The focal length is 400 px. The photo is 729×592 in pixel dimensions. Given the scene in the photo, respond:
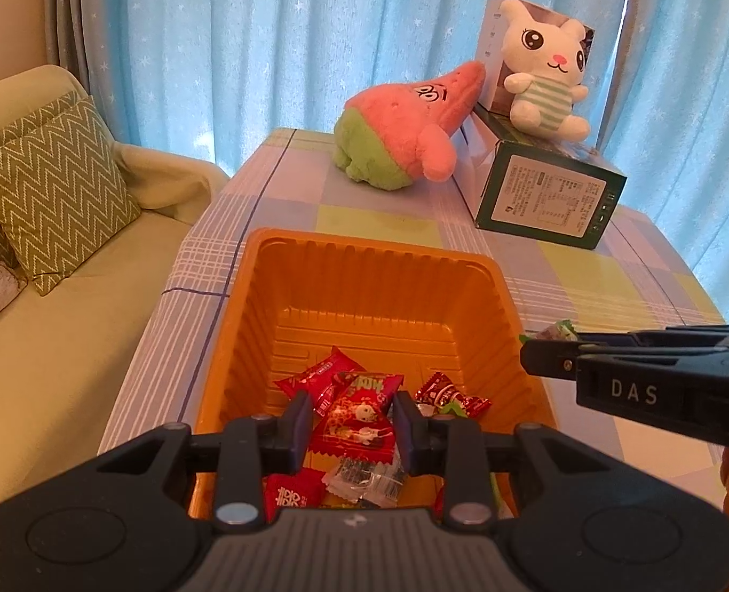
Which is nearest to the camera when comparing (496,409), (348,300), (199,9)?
(496,409)

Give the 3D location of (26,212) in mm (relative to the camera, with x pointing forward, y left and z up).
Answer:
(643, 758, 194)

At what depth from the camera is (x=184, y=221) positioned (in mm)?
984

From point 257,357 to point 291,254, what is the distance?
94mm

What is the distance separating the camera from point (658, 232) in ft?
2.171

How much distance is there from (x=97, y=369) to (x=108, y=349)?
0.050 m

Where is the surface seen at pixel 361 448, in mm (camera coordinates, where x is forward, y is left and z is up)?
(140, 1, -56)

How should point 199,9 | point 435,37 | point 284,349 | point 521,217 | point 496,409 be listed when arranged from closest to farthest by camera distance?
point 496,409
point 284,349
point 521,217
point 435,37
point 199,9

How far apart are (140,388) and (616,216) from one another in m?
0.802

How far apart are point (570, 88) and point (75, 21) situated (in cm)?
133.4

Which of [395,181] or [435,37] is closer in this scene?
[395,181]

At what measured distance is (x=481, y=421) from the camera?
287 mm

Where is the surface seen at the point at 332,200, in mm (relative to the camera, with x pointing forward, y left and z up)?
(499, 40, 122)

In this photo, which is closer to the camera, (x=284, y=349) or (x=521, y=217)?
(x=284, y=349)

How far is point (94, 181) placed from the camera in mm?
790

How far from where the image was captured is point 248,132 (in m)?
0.947

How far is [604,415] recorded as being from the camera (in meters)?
0.315

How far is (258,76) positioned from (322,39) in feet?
0.683

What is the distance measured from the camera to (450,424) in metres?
0.098

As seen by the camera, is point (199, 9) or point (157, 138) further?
point (157, 138)

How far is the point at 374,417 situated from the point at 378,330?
0.205 metres

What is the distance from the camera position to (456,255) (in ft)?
1.122

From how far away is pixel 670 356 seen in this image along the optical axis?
10.9cm
